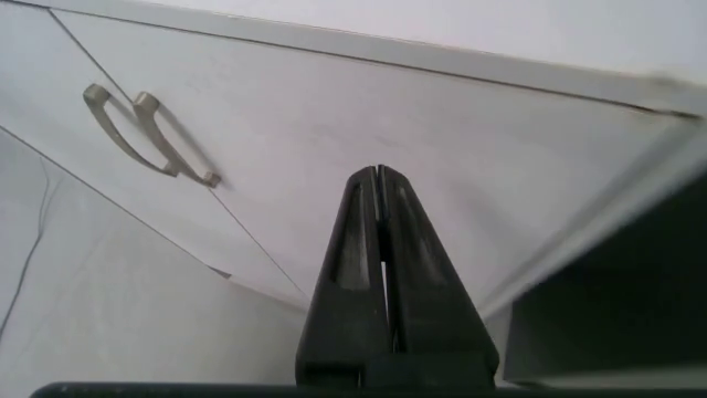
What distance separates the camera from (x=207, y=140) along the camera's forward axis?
11.17 inches
